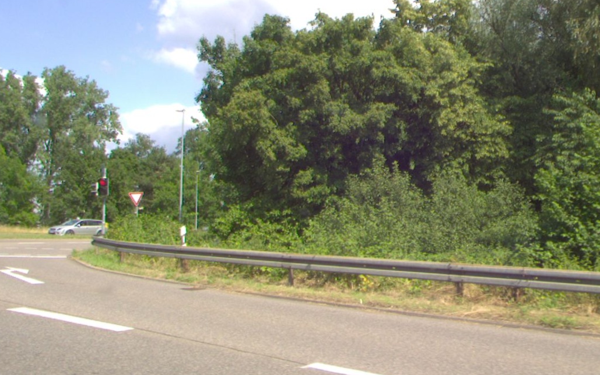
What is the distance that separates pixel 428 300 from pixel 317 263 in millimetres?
2615

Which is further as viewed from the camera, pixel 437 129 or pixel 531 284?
pixel 437 129

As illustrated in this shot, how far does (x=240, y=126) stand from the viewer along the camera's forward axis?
2269 centimetres

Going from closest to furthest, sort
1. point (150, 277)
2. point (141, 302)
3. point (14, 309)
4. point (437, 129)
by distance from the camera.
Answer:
point (14, 309) < point (141, 302) < point (150, 277) < point (437, 129)

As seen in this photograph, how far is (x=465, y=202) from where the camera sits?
70.5ft

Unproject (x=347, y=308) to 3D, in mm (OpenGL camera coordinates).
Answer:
(849, -2046, -9987)

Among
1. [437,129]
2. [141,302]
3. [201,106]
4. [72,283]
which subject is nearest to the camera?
[141,302]

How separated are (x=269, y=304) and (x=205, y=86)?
83.6 feet

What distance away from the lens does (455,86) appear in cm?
2430

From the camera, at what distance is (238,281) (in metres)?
12.9

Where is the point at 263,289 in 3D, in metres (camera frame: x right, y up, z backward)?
(-0.70, -2.02, -12.01)

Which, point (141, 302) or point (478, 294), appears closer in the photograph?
point (478, 294)

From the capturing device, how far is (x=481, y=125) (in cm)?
2446

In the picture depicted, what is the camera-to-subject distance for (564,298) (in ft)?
29.5

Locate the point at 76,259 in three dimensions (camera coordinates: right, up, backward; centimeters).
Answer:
(-744, -238, -2090)

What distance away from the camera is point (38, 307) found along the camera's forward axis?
9764 millimetres

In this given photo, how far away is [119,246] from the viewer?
18.0m

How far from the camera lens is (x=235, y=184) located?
95.5ft

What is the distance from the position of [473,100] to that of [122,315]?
1887 centimetres

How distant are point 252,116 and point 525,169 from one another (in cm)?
1192

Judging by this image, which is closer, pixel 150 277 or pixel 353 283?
pixel 353 283

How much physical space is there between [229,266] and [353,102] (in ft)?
33.5

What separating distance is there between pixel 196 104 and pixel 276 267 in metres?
21.8
